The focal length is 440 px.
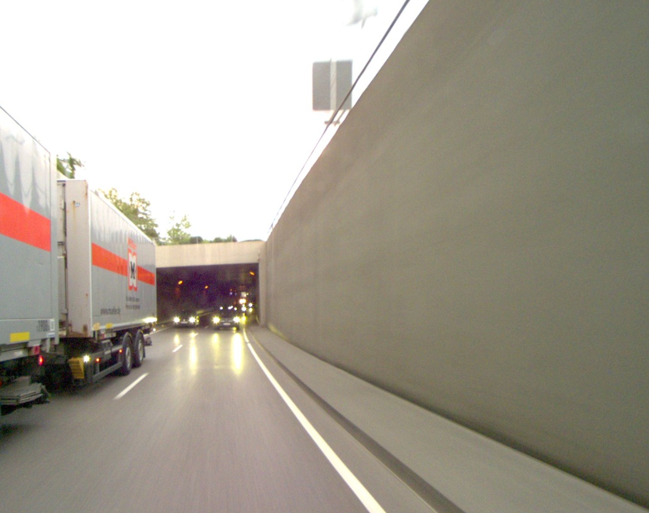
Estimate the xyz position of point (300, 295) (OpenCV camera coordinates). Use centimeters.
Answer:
(-91, 132, 1479)

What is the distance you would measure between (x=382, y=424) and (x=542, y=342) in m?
2.77

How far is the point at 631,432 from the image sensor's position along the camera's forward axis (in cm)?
309

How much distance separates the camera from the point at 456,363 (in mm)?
5063

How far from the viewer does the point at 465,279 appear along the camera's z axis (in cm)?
510

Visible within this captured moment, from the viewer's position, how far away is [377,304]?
751cm

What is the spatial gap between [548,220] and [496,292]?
81 centimetres

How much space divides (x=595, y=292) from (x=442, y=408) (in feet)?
7.58

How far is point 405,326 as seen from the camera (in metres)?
6.43

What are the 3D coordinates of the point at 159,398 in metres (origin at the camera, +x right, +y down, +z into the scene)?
(-3.20, 2.74, 7.78)

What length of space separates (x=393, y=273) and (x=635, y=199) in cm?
373

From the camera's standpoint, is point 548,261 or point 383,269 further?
point 383,269

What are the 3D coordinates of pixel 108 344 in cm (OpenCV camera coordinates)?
(-445, 176, 815)

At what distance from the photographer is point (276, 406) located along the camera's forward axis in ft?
25.3

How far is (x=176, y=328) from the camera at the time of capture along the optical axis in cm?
3190

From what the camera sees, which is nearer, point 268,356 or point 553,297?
point 553,297

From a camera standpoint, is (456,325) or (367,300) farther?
(367,300)

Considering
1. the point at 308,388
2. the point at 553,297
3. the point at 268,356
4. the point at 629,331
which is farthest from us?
the point at 268,356

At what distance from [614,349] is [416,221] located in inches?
128

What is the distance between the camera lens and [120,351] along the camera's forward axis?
9.14 metres

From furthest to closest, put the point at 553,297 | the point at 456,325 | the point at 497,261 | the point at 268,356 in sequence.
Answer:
the point at 268,356, the point at 456,325, the point at 497,261, the point at 553,297

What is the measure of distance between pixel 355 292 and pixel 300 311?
6.29 m

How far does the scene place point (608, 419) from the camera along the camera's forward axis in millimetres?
3274
